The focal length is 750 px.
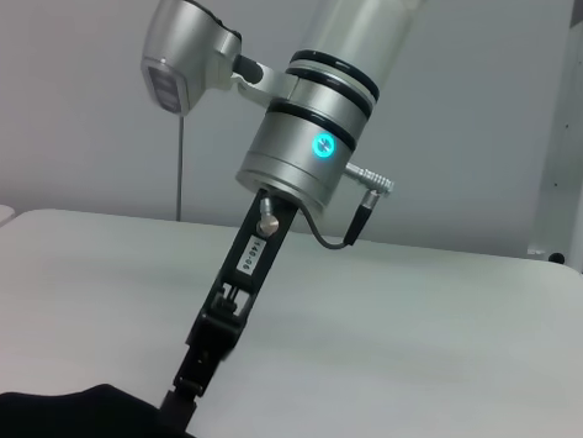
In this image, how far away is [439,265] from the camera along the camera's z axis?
0.742 m

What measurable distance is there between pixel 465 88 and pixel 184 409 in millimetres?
485

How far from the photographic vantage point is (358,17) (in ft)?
1.295

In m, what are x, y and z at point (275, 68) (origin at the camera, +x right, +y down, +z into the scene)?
(-0.016, -0.154, 0.767)

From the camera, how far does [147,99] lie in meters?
0.784

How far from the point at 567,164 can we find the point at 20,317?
5.512 ft

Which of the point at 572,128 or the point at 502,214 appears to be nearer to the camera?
the point at 502,214

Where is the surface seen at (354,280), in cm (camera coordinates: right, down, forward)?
(5.7, 5.6, 68.6)

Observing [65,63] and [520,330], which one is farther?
[65,63]

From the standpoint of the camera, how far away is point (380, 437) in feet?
1.481

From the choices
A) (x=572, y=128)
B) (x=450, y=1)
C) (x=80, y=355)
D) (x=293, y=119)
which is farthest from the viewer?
(x=572, y=128)

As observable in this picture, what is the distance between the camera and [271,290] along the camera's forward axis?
0.649 metres

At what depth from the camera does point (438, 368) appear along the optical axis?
1.769ft

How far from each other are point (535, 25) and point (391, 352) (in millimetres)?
378

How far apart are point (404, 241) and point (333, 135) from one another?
452 mm

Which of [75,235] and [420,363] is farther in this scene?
[75,235]

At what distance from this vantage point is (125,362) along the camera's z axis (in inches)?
20.16

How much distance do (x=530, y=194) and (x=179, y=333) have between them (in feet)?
1.401

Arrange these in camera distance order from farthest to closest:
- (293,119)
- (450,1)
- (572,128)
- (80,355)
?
(572,128)
(450,1)
(80,355)
(293,119)

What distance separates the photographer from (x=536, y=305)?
26.06 inches

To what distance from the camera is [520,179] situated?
31.20 inches

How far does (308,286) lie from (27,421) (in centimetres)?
29.6

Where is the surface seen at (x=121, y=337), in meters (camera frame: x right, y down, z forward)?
(-0.124, 0.086, 0.547)
